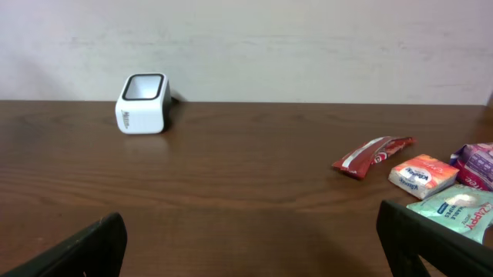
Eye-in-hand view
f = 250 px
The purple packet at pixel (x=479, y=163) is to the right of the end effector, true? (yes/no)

yes

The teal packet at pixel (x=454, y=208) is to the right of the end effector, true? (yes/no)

yes

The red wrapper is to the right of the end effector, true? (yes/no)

yes

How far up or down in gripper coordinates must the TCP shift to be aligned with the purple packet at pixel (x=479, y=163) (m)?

The gripper's vertical error to the purple packet at pixel (x=479, y=163), expressed in its own frame, is 0.098 meters down.

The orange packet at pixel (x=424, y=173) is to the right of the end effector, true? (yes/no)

yes

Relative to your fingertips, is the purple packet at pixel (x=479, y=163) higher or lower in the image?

The purple packet at pixel (x=479, y=163) is higher in the image.

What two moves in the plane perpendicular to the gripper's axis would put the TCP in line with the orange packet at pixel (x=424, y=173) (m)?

To center the orange packet at pixel (x=424, y=173) on the tool axis, the gripper moves 0.240 meters right and 0.111 meters down.

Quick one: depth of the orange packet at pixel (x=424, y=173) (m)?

Along the camera's viewing axis, the orange packet at pixel (x=424, y=173) is 0.333 meters out.

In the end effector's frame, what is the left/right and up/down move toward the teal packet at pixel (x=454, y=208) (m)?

The alignment correction needed for the teal packet at pixel (x=454, y=208) in gripper coordinates is 0.231 meters right and 0.114 meters down.

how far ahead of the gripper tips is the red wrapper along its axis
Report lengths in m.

The fingertips would come level with the red wrapper after a forward move of 0.264 meters.

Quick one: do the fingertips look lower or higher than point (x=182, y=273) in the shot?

The fingertips are higher in the shot.

